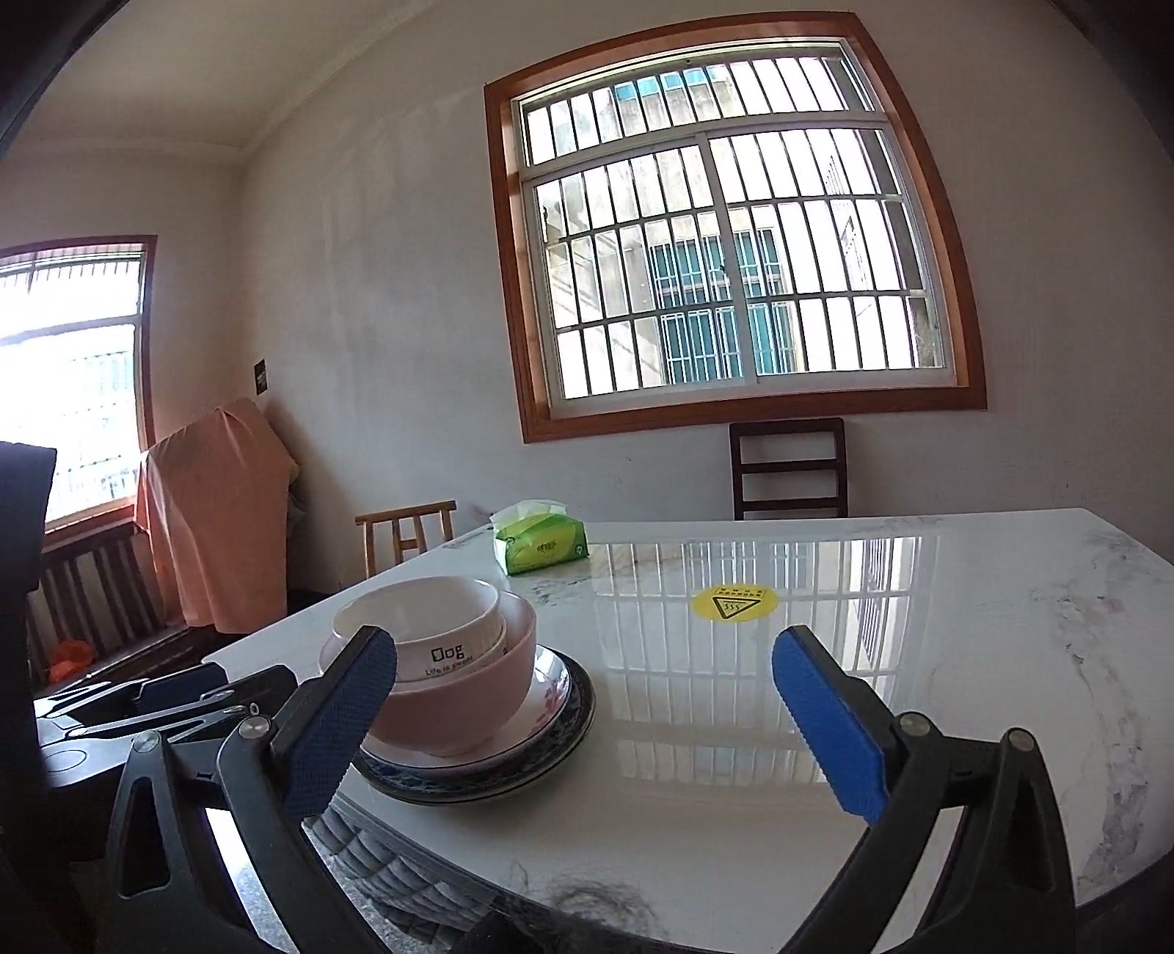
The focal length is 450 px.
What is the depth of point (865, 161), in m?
1.010
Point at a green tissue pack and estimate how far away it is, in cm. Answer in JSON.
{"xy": [536, 534], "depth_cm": 66.7}
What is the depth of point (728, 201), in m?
1.247
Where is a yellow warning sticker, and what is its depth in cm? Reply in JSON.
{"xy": [723, 604], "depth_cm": 47.1}
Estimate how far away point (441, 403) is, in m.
1.633
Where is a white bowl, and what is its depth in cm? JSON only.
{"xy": [454, 610], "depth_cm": 29.4}
